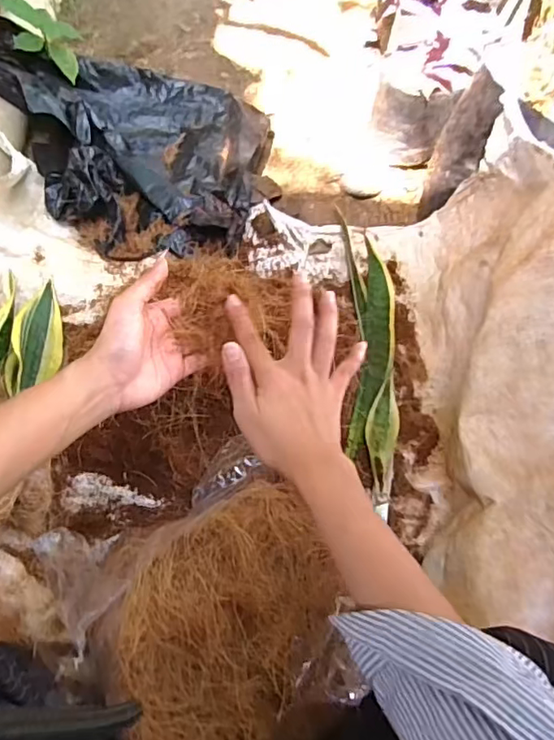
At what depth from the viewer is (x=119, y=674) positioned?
421 mm

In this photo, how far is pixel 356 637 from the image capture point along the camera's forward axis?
1.057 feet

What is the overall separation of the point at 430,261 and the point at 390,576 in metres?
0.584

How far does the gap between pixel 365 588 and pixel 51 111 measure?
0.727 meters

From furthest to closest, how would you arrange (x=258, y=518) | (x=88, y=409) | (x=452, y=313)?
(x=452, y=313) → (x=258, y=518) → (x=88, y=409)

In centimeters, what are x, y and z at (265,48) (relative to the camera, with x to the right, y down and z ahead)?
(-3.0, -58.0, 102.9)

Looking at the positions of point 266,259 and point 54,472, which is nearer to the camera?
point 54,472

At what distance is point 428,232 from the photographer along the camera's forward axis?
83.7cm

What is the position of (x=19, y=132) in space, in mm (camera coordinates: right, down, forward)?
(-385, -352, 782)

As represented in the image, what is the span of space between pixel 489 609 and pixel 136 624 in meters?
0.328

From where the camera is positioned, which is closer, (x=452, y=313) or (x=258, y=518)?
(x=258, y=518)

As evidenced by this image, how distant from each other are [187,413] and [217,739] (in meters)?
0.325

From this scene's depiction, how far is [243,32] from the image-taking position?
1.034 metres

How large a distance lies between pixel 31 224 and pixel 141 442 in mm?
378

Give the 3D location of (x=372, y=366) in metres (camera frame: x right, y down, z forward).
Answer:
(0.117, -0.002, 0.735)

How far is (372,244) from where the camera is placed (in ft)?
2.744

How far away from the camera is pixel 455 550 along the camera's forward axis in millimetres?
587

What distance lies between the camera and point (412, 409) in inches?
29.06

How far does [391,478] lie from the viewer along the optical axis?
0.686 meters

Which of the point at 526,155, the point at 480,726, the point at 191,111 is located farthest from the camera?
the point at 191,111

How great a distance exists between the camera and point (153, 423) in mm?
617

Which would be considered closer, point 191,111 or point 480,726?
point 480,726

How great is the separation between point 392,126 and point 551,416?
0.489m
